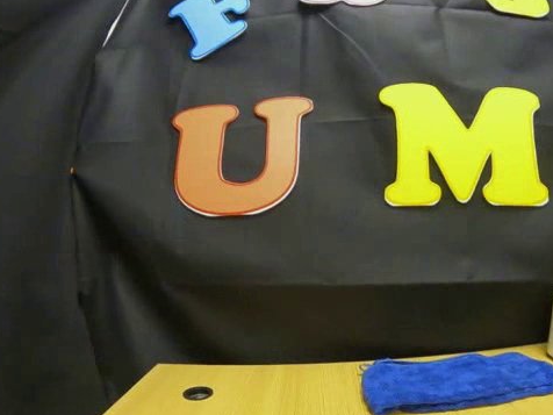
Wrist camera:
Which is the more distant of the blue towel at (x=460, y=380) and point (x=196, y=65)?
point (x=196, y=65)

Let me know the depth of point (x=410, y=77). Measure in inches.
about 28.4 in

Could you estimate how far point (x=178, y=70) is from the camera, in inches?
about 33.7 in

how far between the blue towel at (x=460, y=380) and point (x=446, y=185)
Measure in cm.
about 41.4 cm

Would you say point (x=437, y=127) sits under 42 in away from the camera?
yep

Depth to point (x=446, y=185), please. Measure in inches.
about 26.2 in

